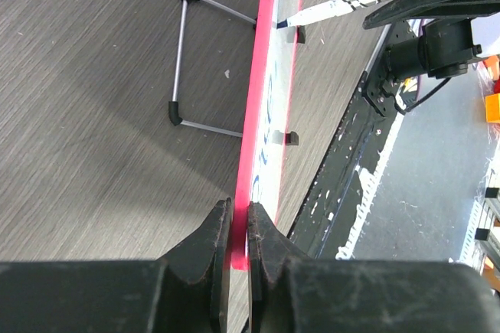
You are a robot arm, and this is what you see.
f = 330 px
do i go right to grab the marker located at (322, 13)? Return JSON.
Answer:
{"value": true}
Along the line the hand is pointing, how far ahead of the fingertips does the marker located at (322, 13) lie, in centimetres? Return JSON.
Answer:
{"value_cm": 10.0}
